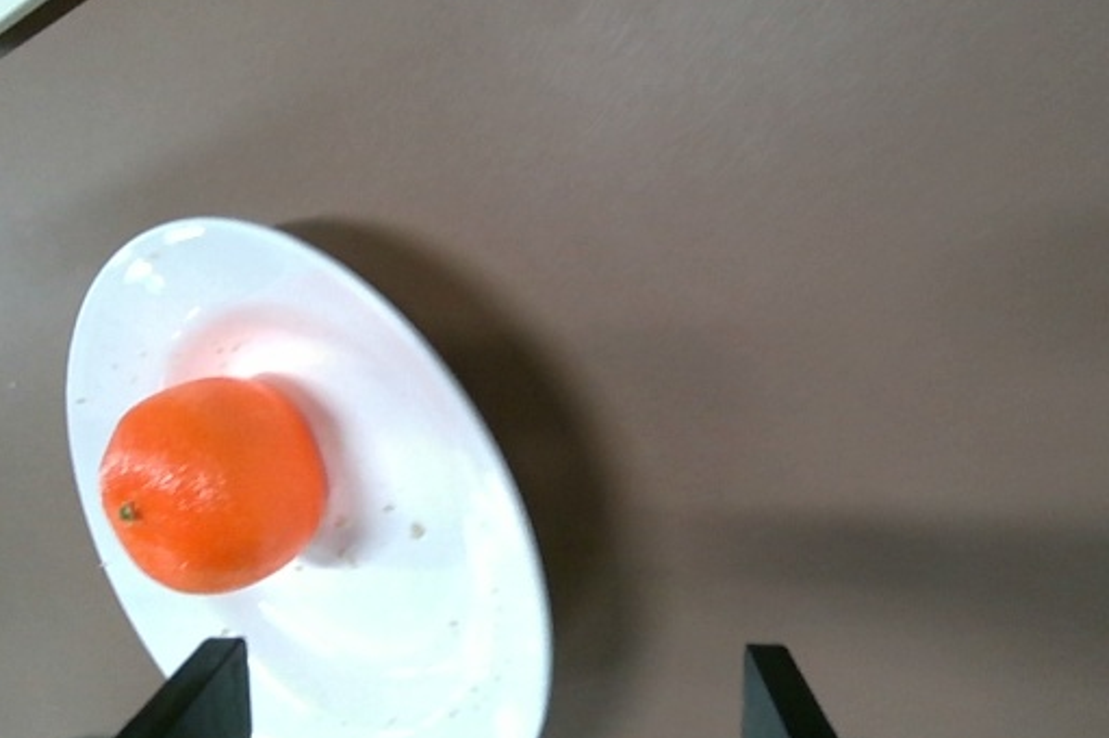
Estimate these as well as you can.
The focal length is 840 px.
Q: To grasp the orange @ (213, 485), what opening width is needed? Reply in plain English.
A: The real-world width of the orange @ (213, 485) is close to 2.7 inches.
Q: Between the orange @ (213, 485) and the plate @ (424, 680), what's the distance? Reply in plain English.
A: The segment joining the orange @ (213, 485) and the plate @ (424, 680) has a length of 3.9 inches.
